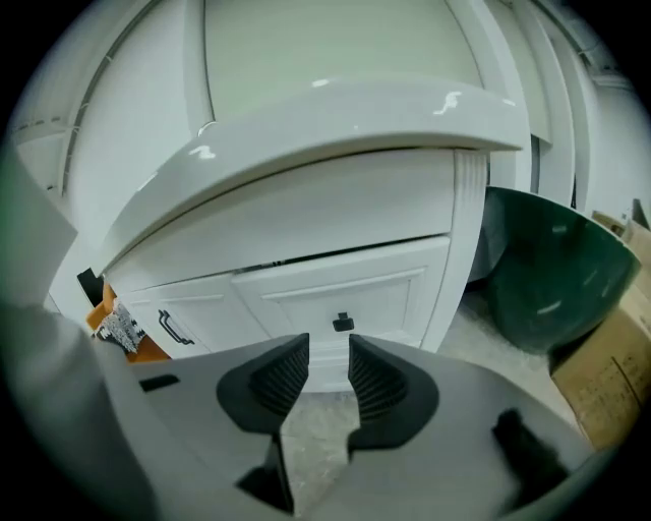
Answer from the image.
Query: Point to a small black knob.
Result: (344, 324)
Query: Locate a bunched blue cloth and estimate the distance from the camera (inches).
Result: No bunched blue cloth in view.
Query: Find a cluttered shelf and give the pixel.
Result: Not in the image.
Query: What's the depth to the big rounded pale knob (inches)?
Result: No big rounded pale knob in view.
